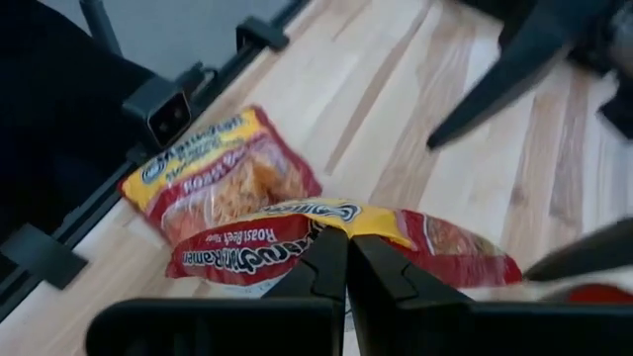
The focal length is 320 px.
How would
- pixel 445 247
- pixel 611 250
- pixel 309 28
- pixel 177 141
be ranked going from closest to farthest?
pixel 611 250
pixel 445 247
pixel 177 141
pixel 309 28

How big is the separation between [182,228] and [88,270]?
8.7 centimetres

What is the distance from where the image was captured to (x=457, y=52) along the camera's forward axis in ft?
1.43

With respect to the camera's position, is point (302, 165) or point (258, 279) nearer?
point (258, 279)

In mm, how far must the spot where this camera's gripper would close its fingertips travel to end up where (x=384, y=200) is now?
213

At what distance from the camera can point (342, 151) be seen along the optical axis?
0.33m

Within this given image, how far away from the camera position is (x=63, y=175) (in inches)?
10.69

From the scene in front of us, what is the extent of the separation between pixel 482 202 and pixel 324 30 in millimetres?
279

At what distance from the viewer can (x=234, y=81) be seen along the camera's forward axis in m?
0.35

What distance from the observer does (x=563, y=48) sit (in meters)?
0.11

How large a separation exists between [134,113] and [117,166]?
2.36 inches

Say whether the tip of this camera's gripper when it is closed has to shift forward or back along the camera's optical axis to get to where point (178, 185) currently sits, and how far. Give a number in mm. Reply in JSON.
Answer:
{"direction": "forward", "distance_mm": 128}

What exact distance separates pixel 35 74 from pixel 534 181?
0.72 meters

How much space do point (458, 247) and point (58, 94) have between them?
605 millimetres

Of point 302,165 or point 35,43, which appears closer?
point 302,165

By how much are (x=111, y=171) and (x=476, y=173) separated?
36.0 cm

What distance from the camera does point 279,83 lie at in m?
0.36

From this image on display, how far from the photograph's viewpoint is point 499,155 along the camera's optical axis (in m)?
0.37

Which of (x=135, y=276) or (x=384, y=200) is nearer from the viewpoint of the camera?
(x=135, y=276)

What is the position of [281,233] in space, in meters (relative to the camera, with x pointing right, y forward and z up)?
(-0.013, 0.117, -0.020)

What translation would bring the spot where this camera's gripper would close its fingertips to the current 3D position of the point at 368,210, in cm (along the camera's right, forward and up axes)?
(0.7, 0.2, 0.8)

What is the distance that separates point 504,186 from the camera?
348 millimetres

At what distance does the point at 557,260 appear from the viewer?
10.4cm

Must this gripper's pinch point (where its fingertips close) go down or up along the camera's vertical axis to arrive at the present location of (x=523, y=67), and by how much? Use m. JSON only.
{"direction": "up", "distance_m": 0.058}

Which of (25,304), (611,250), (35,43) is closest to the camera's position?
(611,250)

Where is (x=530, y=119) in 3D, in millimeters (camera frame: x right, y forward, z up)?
(269, 401, 76)

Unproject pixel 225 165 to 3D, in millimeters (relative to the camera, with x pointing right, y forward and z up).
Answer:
(-69, 241, 10)
